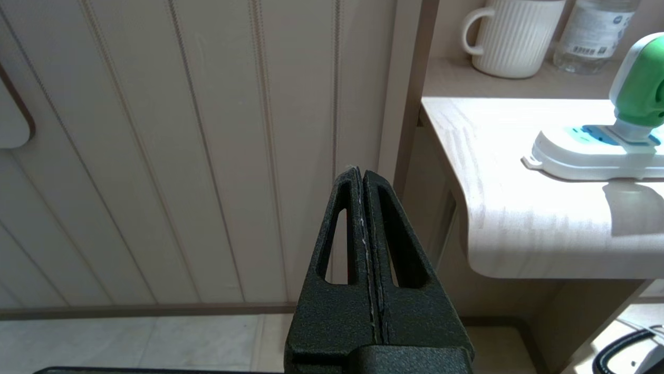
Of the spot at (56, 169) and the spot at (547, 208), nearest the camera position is the spot at (547, 208).
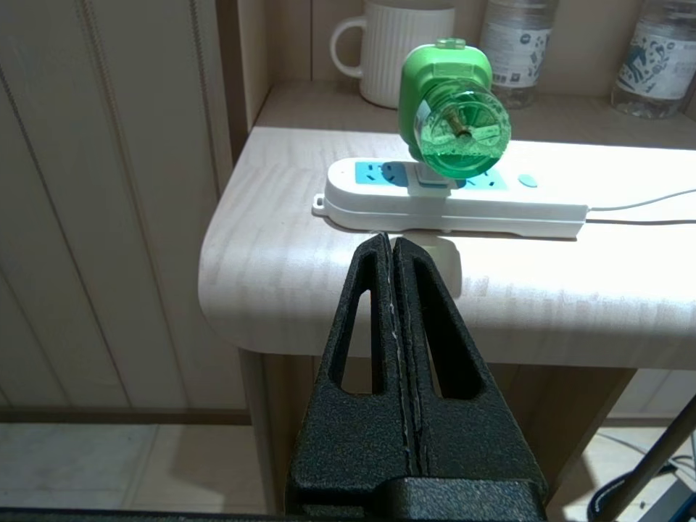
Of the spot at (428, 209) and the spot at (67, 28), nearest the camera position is the spot at (428, 209).
